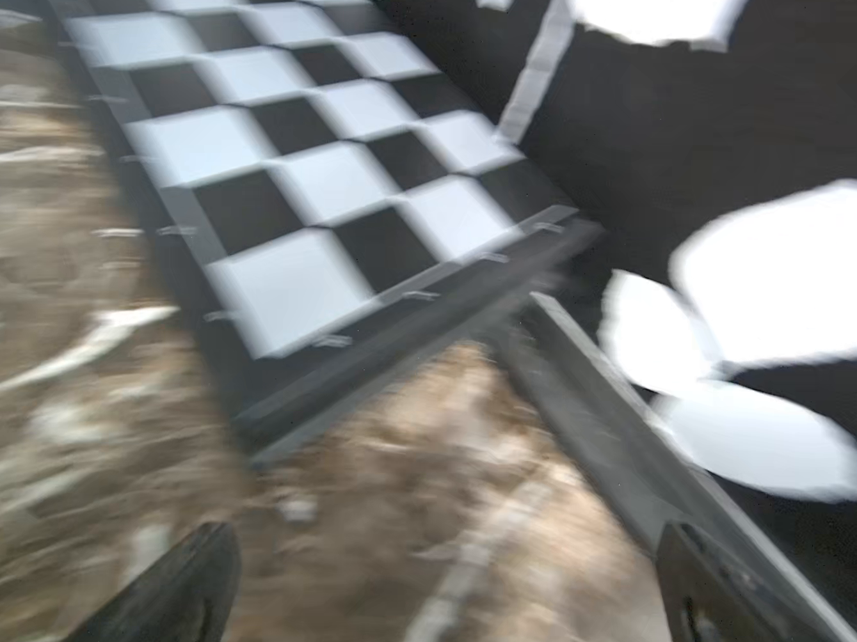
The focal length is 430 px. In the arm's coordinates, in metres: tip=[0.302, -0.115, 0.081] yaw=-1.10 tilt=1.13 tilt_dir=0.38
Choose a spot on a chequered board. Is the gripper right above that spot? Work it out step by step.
Chequered board: at (297, 166)
Going straight down, the gripper lands at: (400, 578)
Offset right in the image: about -0.062 m
Offset up in the image: about 0.138 m
Image right, in the arm's axes = (cos(yaw), sin(yaw)) = (cos(-1.10), sin(-1.10)) = (0.454, -0.891)
Image up, in the arm's axes = (-sin(yaw), cos(yaw)) = (0.891, 0.454)
Move = offset right * image right + offset up * image up = -0.062 * (0.454, -0.891) + 0.138 * (0.891, 0.454) = (0.095, 0.118) m
Goal = tip + move = (0.302, -0.115) + (0.095, 0.118) = (0.397, 0.003) m
Length of the move = sqrt(0.095^2 + 0.118^2) = 0.151 m
Lined up (within 0.02 m)? 0.151 >= 0.02, so no
